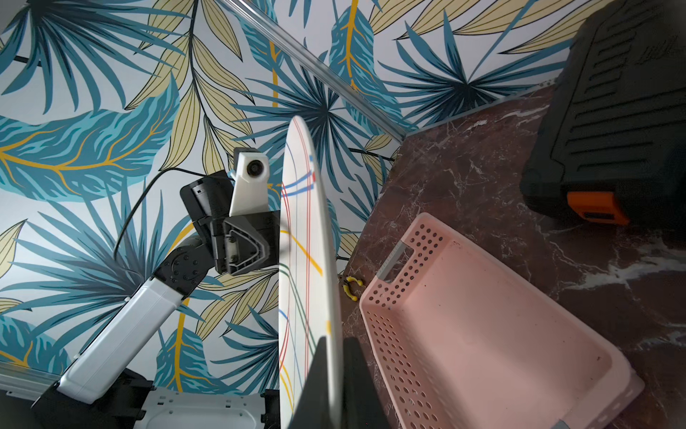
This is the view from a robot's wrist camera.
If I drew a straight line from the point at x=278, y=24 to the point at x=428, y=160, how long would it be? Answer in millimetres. 557 millimetres
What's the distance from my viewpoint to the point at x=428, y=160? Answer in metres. 0.637 metres
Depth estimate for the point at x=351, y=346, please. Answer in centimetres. 8.6 centimetres
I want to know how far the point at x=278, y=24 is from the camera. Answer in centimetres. 69.3 centimetres
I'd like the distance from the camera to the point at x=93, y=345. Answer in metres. 0.328 metres
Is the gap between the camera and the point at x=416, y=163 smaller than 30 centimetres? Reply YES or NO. NO
